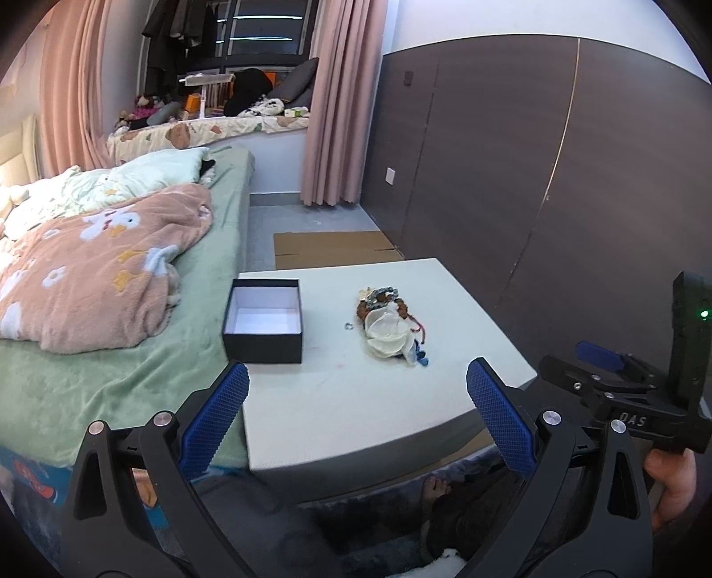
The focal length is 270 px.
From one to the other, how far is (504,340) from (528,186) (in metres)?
0.548

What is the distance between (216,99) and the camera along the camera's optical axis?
1.764m

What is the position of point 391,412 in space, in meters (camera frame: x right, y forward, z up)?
(0.045, 0.315, -0.160)

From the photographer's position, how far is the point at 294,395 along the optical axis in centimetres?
31.7

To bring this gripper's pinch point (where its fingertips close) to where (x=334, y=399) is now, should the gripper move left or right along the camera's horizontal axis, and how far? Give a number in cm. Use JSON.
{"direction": "left", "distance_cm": 2.7}

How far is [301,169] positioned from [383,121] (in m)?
0.668

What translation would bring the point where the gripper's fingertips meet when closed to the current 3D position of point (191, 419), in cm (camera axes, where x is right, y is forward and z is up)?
(-5.2, -6.3, -0.8)

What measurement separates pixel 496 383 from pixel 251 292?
1.262 feet

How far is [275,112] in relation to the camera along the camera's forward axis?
5.188 ft

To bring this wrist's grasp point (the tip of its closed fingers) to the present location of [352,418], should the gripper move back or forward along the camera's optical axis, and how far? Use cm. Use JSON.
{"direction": "forward", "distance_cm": 17.2}

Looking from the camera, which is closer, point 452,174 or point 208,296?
point 208,296

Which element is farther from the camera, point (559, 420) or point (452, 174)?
point (452, 174)

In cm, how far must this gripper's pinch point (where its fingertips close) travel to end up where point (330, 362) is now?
25.3

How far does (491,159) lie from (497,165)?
0.128 feet

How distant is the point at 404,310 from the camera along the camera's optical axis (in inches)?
17.77

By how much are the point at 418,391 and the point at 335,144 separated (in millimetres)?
1667

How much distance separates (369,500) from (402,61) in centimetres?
201.3

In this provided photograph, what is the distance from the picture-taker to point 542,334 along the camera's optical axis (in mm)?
694

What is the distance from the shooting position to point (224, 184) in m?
0.918

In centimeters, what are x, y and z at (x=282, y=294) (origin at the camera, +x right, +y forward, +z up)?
(-11.6, 42.0, -1.5)

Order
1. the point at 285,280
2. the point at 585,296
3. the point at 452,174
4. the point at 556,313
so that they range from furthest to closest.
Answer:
the point at 452,174 → the point at 556,313 → the point at 585,296 → the point at 285,280

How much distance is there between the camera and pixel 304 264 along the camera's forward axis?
133.9 centimetres

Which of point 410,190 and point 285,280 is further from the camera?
point 410,190

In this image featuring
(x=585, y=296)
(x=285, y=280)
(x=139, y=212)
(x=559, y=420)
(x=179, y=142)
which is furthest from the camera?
(x=179, y=142)

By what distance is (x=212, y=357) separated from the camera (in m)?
0.340

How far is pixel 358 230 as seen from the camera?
5.654 ft

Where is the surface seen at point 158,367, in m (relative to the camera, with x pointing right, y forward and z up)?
(-0.281, 0.301, -0.117)
